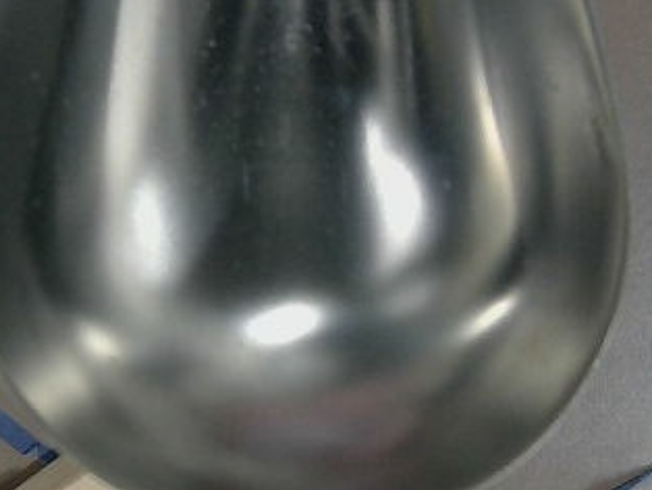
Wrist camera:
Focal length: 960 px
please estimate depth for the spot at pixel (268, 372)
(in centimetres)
The spot at pixel (268, 372) sits about 10.2 cm away.

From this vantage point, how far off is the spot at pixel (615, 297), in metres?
It's roughly 0.131 m from the lens.

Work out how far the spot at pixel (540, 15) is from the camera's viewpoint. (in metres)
The camera is 0.122 m from the spot at pixel (540, 15).

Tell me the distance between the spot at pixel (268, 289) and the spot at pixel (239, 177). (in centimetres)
~1.2 cm

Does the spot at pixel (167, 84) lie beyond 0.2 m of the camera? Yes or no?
no

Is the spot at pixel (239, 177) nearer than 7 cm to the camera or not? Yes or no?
no

